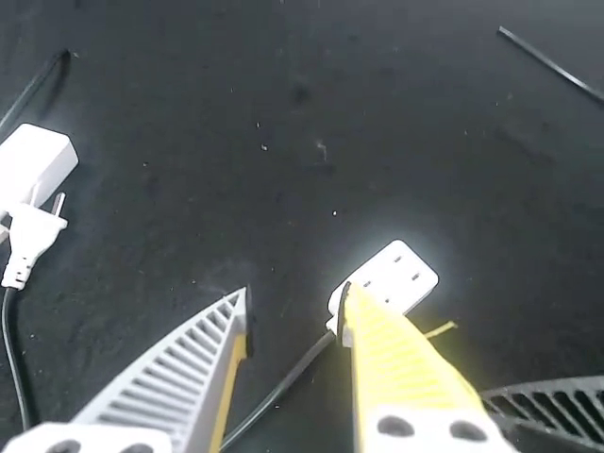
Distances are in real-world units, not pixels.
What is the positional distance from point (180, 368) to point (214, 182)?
0.551 feet

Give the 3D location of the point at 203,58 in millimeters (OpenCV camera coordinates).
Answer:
(-63, -118, 309)

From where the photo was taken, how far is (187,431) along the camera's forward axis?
0.077 metres

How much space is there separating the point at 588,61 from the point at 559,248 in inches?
7.90

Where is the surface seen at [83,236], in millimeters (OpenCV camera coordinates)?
(-107, 7, 223)

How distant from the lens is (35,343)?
193mm

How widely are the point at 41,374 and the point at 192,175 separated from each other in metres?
0.124

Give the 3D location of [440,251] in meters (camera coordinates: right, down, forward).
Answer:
(0.083, 0.016, 0.239)

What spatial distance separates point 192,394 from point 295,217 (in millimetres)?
162

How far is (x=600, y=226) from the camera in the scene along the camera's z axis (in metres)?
0.258

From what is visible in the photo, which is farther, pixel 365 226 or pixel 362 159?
pixel 362 159

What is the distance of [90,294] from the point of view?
0.207 metres

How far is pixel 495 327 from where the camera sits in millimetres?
217

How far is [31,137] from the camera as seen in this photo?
228mm

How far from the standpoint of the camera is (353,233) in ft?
0.788

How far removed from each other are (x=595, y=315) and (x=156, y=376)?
23.2 centimetres

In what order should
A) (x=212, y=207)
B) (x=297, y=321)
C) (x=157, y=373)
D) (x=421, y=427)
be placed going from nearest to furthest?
(x=421, y=427) < (x=157, y=373) < (x=297, y=321) < (x=212, y=207)

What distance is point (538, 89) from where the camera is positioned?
0.326 metres

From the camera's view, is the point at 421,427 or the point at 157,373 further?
the point at 157,373

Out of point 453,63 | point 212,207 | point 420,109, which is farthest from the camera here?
point 453,63

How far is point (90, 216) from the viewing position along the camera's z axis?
9.04 inches

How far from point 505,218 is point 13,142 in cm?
27.7

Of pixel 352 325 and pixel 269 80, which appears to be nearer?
pixel 352 325
